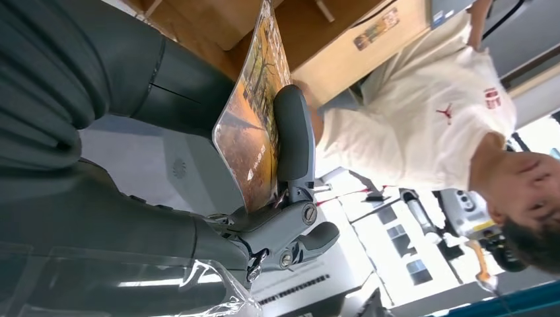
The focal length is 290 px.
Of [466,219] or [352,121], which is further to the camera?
[466,219]

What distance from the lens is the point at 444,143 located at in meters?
0.70

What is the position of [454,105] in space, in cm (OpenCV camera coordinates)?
(43.6, -14.1, 70.4)

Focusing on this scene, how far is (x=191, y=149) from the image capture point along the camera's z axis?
1228mm

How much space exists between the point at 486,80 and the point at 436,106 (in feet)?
0.59

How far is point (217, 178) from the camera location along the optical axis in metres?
1.22

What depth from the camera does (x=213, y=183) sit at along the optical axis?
119.9 centimetres

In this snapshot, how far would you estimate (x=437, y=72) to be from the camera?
717 mm

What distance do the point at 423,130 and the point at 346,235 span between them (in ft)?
17.94

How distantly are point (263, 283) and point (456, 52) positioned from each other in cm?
595.3

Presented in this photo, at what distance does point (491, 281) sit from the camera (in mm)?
1665

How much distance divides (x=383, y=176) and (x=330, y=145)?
0.17 metres

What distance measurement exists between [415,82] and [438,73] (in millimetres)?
59

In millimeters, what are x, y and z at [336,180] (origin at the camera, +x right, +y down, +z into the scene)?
(1265, 413, 6328)

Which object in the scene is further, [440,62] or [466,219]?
[466,219]

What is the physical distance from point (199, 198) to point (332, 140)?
28.22 inches

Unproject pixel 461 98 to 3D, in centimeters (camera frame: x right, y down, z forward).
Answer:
(45.8, -16.1, 70.8)

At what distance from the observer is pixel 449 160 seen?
705mm

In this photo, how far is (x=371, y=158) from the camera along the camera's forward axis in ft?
2.26

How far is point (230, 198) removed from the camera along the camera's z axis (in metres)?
1.21
